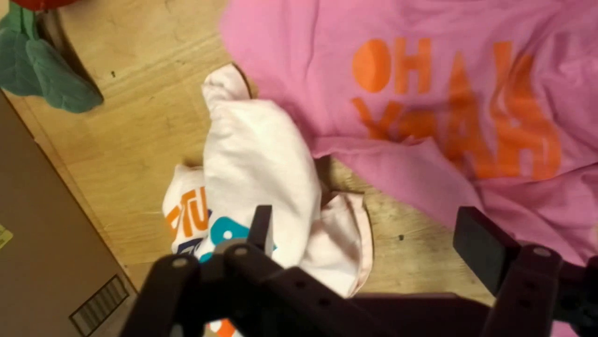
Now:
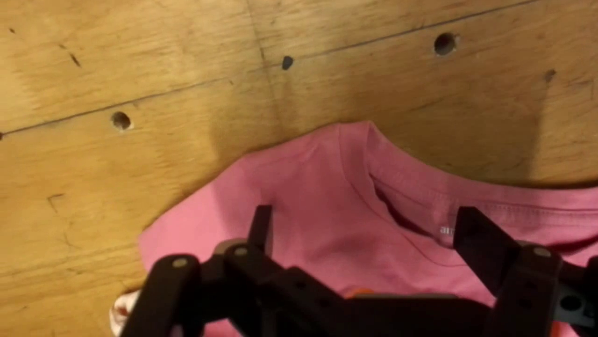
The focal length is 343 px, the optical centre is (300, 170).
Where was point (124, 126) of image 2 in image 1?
out of view
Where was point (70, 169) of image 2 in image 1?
out of view
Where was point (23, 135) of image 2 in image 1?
out of view
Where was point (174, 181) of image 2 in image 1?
out of view
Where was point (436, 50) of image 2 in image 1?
out of view
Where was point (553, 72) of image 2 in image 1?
out of view
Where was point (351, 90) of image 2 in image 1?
out of view
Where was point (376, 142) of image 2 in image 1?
out of view
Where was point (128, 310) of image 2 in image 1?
[213, 84]
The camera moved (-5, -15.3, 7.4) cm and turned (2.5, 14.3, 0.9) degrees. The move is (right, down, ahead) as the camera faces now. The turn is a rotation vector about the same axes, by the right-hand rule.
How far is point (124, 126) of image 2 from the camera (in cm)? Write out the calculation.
Match in image 1: out of view, so can't triangulate
Estimated depth ≈ 17.5 cm
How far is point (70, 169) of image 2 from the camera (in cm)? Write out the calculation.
Match in image 1: out of view, so can't triangulate
Estimated depth ≈ 18.8 cm
